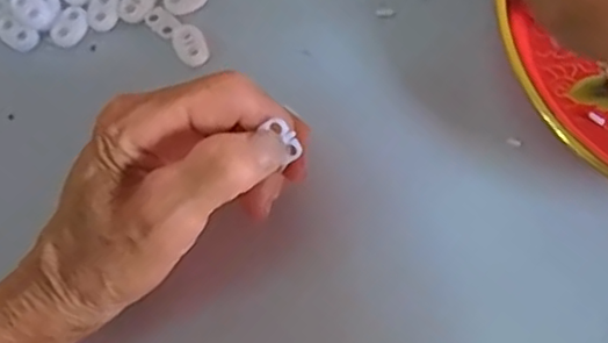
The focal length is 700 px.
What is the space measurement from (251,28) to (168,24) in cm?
4.3

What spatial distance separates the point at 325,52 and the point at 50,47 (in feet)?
0.454

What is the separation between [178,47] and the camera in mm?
361

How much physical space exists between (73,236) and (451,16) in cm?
20.4

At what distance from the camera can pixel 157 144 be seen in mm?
269

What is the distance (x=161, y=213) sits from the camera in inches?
9.94

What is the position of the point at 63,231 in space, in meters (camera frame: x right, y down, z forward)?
(-0.086, 0.022, 0.268)

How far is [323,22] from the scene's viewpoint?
354 millimetres

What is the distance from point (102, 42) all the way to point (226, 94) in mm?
130

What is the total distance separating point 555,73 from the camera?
0.324 m

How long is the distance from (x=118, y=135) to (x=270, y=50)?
109 mm

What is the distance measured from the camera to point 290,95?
1.143ft

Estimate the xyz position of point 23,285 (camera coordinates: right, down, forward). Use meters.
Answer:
(-0.103, 0.043, 0.278)

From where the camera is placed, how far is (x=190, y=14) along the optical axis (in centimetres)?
36.4

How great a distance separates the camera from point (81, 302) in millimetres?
273

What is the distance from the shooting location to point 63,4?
1.226 ft

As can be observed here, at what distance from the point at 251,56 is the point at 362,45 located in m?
0.055

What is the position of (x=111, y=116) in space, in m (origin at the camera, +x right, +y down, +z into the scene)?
(-0.069, -0.020, 0.268)
